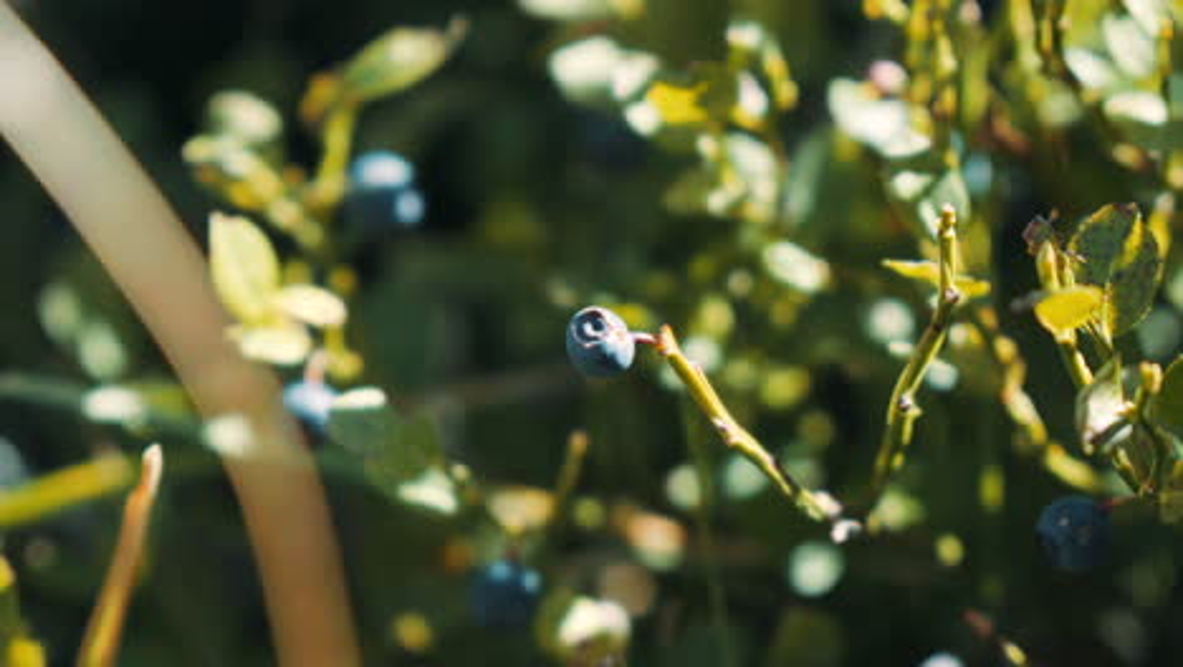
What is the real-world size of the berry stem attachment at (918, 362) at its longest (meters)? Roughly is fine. close to 0.03 meters
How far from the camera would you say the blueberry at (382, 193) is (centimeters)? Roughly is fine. Close to 24 centimeters.
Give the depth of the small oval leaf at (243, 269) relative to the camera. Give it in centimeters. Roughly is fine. 22 centimeters from the camera.
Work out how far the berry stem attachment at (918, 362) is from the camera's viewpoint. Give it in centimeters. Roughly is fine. The berry stem attachment at (918, 362) sits about 18 centimeters away.
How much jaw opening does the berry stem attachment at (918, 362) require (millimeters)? About 2 millimeters, judging by the image.
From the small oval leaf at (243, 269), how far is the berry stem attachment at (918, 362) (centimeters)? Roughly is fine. Around 7 centimeters.
